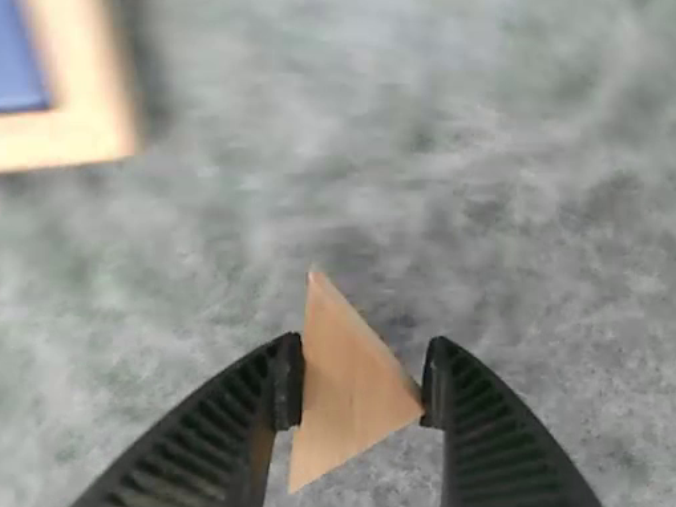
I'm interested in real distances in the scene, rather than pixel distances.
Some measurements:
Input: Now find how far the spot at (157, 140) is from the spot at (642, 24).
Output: 3.7 inches
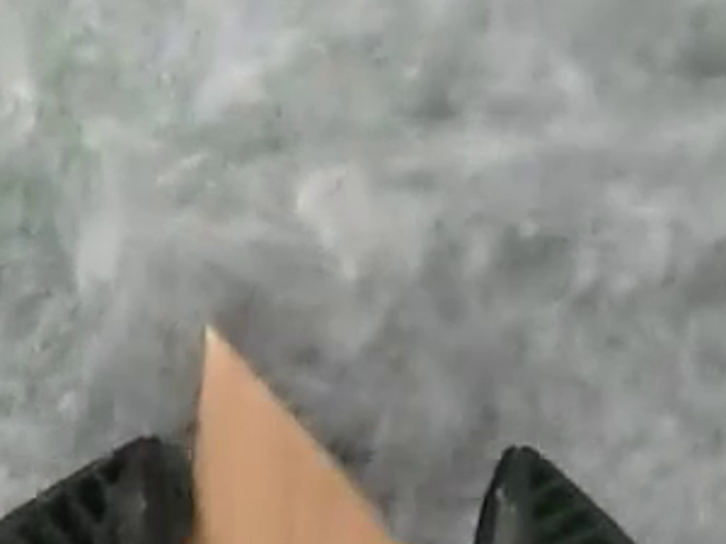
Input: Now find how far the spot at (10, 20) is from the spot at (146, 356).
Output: 1.5 inches
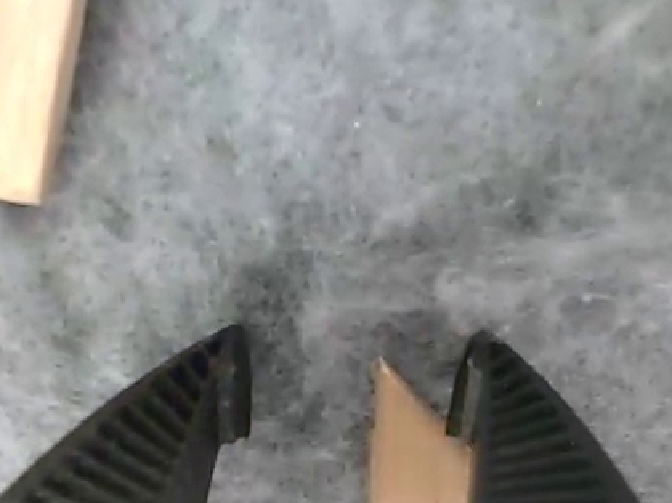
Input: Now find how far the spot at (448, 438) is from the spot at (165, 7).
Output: 3.3 inches
